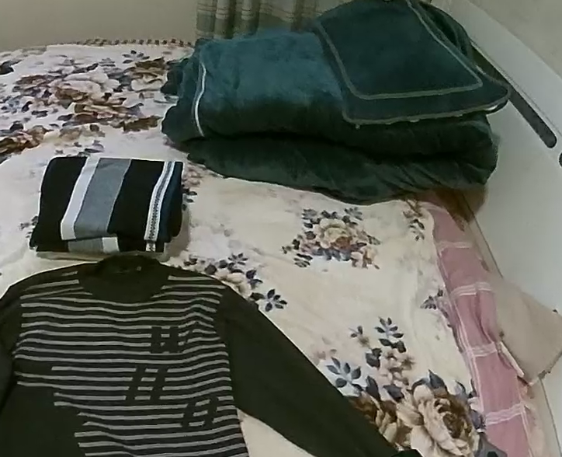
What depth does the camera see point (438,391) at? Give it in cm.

82.2 cm

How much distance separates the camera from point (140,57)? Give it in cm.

143.2 cm

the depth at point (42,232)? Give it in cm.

81.1 cm

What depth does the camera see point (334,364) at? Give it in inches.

32.0 in

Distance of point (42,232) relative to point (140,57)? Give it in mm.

844 mm

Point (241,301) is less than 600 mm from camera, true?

no

